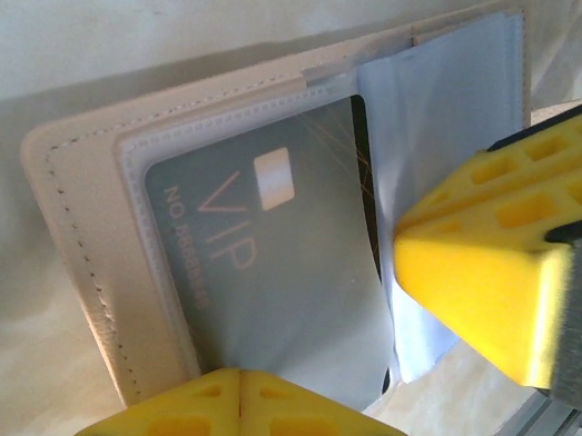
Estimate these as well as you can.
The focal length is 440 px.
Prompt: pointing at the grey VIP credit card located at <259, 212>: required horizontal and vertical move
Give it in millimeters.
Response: 4 millimetres to the right; 35 millimetres up

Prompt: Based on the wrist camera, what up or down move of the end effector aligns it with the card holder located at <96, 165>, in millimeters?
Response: 51 millimetres up

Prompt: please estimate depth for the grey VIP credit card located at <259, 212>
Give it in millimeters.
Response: 92 millimetres

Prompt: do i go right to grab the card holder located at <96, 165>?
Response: No

